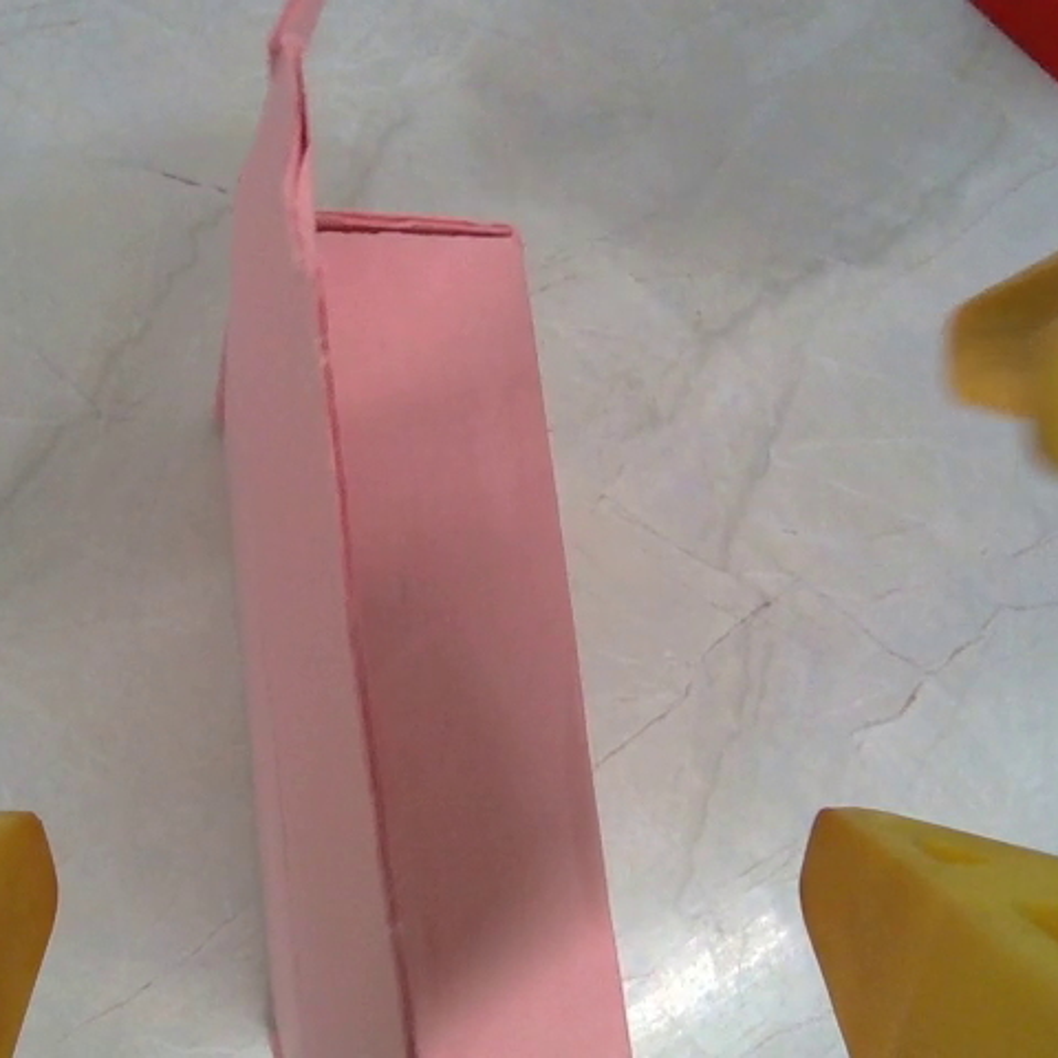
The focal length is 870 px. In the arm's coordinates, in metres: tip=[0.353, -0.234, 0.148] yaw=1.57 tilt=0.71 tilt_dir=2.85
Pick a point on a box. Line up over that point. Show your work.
Box: pixel (435, 662)
Going straight down, the gripper lands at: (393, 839)
Gap right in the image ≈ 0.006 m
Gap up in the image ≈ 0.023 m
Image right, in the arm's axes = (cos(yaw), sin(yaw)) = (cos(1.57), sin(1.57)) = (0.001, 1.000)
Image up, in the arm's axes = (-sin(yaw), cos(yaw)) = (-1.000, 0.001)
Move = gap right × image right + gap up × image up = 0.006 × (0.001, 1.000) + 0.023 × (-1.000, 0.001) = (-0.023, 0.006) m
Target = tip + move = (0.353, -0.234) + (-0.023, 0.006) = (0.330, -0.228) m
Length of the move = √((-0.023)² + 0.006²) = 0.024 m
Already lined up (within 0.02 m)? 0.024 ≥ 0.02, so no
